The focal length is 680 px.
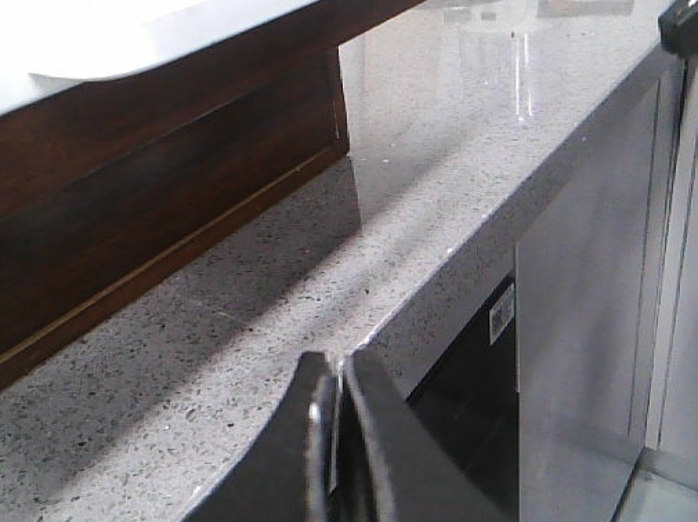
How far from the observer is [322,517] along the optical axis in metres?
0.071

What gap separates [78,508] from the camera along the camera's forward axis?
24.8cm

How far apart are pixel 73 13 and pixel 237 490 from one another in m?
0.155

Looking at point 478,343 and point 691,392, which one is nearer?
point 478,343

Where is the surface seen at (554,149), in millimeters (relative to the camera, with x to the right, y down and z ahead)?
(130, -71, 431)

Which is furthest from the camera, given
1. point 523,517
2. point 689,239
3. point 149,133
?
point 689,239

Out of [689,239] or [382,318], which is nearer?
[382,318]

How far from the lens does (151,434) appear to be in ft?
0.895

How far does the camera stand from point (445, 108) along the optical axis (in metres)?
0.503

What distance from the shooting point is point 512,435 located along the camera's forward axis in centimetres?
57.3

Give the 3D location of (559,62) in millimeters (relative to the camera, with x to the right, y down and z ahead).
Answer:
(173, -163, 556)

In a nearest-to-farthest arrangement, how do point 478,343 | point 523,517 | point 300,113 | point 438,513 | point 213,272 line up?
point 438,513, point 213,272, point 300,113, point 478,343, point 523,517

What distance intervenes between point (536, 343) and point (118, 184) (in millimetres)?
379

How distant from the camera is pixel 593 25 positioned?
0.630 meters

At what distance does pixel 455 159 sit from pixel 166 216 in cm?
18.7

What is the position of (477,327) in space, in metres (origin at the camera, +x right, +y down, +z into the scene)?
(0.083, 0.043, 0.445)

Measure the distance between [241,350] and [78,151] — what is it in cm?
13.4

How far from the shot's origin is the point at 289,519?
0.222 feet

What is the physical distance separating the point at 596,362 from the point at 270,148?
0.519 m

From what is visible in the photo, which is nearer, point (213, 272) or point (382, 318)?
point (382, 318)

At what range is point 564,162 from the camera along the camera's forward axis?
1.478 feet

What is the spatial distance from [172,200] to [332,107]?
0.135 m

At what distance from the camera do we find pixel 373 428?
0.085 meters
